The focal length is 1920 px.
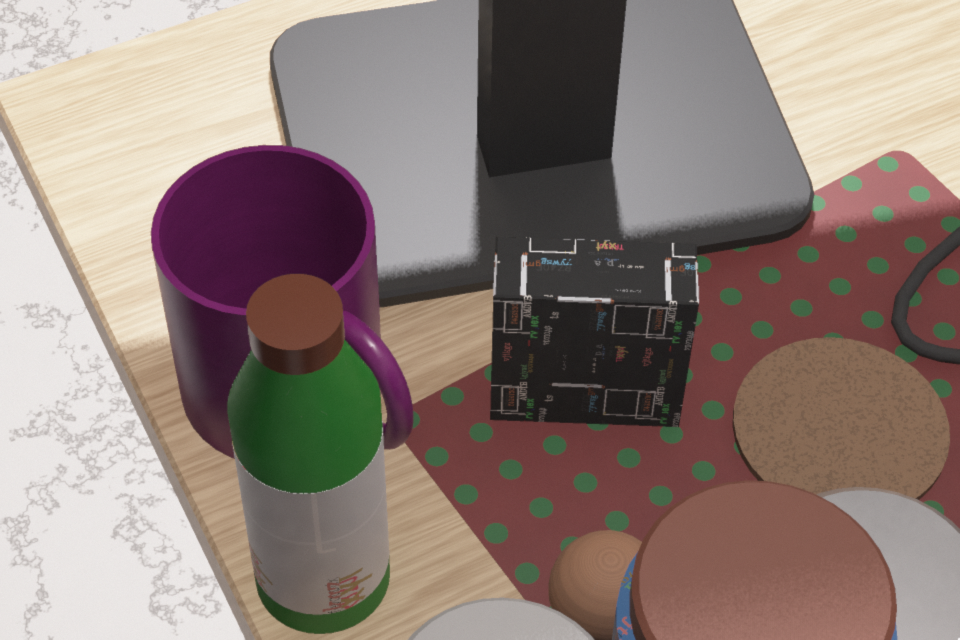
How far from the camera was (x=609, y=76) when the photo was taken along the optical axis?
80.1 cm

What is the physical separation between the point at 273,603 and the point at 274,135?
9.65 inches

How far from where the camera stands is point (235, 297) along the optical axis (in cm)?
78.7

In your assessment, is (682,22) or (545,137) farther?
(682,22)

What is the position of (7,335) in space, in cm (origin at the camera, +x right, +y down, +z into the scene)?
(-39.1, 1.3, 159.1)

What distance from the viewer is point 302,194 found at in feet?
2.437

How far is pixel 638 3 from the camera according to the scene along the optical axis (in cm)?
90.2

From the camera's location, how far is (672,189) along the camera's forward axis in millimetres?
831

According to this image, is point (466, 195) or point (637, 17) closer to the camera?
point (466, 195)

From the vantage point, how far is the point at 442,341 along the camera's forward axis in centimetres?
79.3

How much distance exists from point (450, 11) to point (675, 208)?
15.5cm

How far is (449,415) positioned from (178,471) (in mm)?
109

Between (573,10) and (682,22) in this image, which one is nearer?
(573,10)

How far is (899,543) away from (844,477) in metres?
0.058

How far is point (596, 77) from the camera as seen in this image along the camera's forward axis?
799mm

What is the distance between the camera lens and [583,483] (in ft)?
2.463

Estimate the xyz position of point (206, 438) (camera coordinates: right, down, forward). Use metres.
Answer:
(-0.108, 0.047, 0.758)
